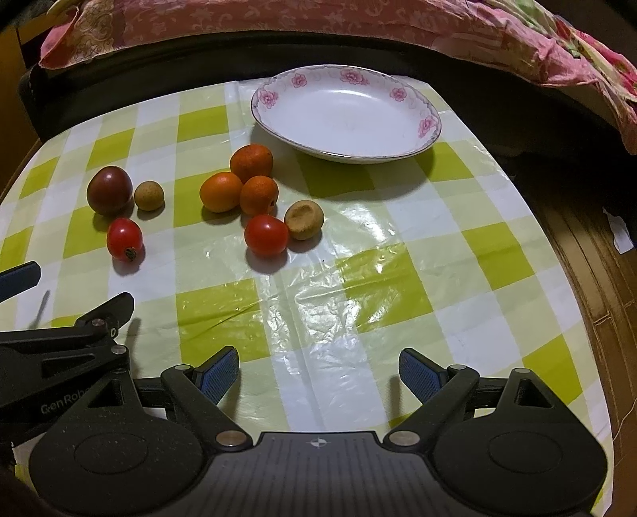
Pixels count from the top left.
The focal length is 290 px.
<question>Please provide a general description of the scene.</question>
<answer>A table covered with a shiny checkered cloth holds a floral-patterned dish and a scattering of small fruits and vegetables in red, orange and brown tones. Black gripper parts with dark blue pads extend into the lower part of the view. Behind the table, pink patterned fabric lies over a dark surface, and a brown floor is visible to the right.</answer>
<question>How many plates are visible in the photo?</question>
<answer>There is one plate visible in the photo.</answer>
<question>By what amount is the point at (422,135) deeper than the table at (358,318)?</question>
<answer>0.061 m.</answer>
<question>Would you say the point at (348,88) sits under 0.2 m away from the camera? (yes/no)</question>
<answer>No.</answer>
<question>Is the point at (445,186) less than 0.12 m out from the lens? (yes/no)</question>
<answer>No.</answer>
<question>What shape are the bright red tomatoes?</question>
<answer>The bright red tomatoes are round.</answer>
